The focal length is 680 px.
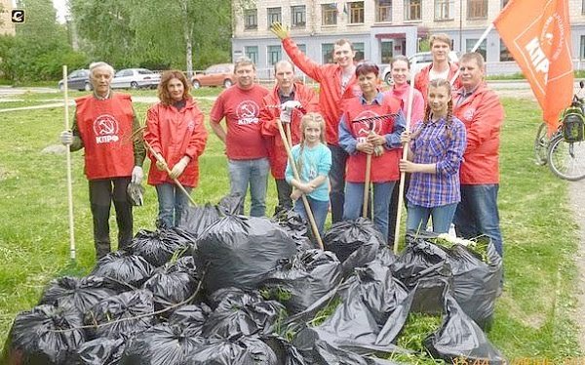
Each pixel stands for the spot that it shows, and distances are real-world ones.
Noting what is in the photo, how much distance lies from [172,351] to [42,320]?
36.0 inches

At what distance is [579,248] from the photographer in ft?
19.5

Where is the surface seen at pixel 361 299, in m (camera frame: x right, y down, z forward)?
(0.34, 0.58, 3.39)

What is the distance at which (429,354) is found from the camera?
310 centimetres

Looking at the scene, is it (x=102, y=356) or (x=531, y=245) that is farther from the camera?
(x=531, y=245)

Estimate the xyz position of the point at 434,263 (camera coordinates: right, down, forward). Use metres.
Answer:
(0.80, 0.45, 3.86)

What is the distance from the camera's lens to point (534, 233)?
637 centimetres

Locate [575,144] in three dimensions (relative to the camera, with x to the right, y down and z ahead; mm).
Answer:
(3718, -493, 8977)

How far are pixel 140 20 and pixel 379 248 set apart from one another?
3012 centimetres

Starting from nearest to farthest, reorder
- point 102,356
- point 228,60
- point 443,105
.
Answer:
point 102,356 → point 443,105 → point 228,60

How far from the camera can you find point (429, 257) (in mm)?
3906

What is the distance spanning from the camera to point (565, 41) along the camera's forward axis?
4.89 meters

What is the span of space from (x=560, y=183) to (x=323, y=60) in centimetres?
3593

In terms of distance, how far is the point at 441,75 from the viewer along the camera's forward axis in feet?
16.6

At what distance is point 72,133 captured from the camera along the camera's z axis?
496 cm

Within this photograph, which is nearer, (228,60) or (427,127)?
(427,127)

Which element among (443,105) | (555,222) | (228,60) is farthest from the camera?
(228,60)

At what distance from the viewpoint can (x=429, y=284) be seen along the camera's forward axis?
3471 mm

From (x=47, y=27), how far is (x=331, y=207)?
1769 inches

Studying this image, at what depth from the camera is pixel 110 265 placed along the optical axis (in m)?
3.97

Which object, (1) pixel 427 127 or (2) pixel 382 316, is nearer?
(2) pixel 382 316

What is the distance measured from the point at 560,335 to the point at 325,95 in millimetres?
2398

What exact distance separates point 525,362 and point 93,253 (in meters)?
3.63
